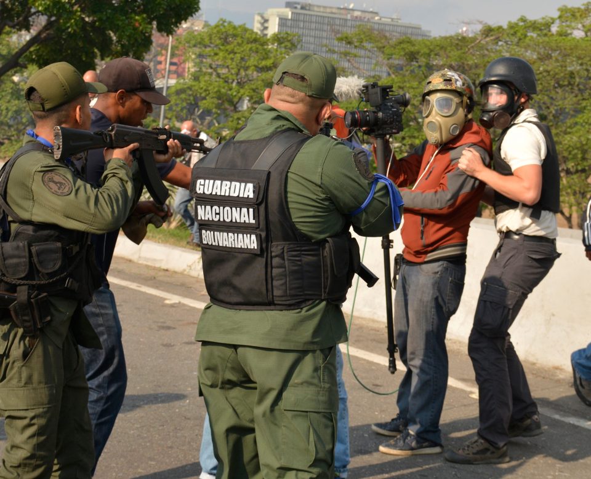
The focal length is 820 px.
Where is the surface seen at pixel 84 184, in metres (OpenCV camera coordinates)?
(-0.82, -0.22, 3.18)

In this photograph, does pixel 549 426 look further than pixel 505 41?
No

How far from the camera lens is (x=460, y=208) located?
4.54m

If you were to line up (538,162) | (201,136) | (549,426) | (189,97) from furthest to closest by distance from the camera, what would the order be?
(189,97)
(201,136)
(549,426)
(538,162)

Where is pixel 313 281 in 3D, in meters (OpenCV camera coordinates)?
(0.07, 0.15, 2.98)

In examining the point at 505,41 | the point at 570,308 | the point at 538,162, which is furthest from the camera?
the point at 505,41

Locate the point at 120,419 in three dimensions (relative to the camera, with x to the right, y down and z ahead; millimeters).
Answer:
(-1078, 1107, 5051)

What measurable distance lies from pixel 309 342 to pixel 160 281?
6559 millimetres

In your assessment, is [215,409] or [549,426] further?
[549,426]

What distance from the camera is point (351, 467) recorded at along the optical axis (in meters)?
4.44

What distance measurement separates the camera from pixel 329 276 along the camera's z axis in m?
2.99

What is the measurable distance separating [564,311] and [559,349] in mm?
292

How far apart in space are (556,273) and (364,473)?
8.82 ft

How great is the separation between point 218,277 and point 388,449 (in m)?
2.00

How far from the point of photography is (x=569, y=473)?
4457 millimetres

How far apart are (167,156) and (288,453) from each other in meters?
1.56

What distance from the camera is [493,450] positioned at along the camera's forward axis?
454 centimetres

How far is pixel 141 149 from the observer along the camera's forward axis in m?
3.58

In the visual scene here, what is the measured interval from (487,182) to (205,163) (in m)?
1.78

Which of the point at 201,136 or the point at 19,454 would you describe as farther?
the point at 201,136

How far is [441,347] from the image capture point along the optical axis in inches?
182

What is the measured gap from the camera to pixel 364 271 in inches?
133

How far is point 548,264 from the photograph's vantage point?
182 inches
